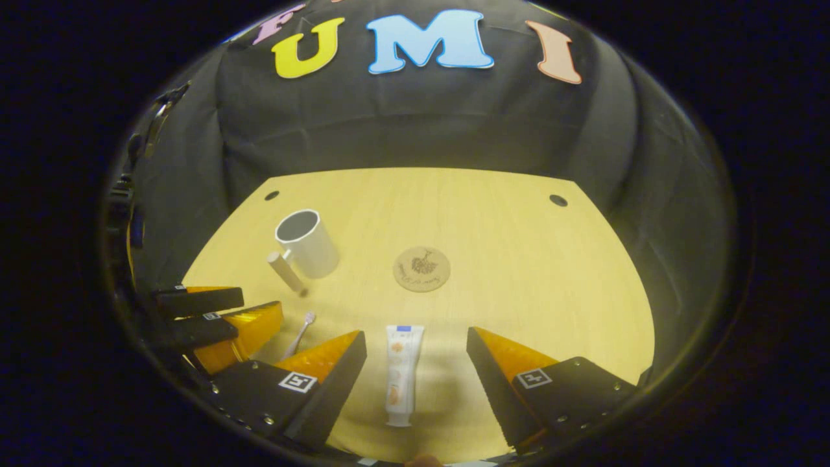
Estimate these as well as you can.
What's the grasp width for the coaster?
[A] 17.9 centimeters [B] 8.8 centimeters [C] 4.4 centimeters
Answer:
B
The coaster vs the toothpaste, which is nearer the lens?
[A] the coaster [B] the toothpaste
Answer:
B
Along the viewing direction, how far away is the cup?
[A] 14.4 centimeters [B] 30.6 centimeters [C] 6.7 centimeters
Answer:
B
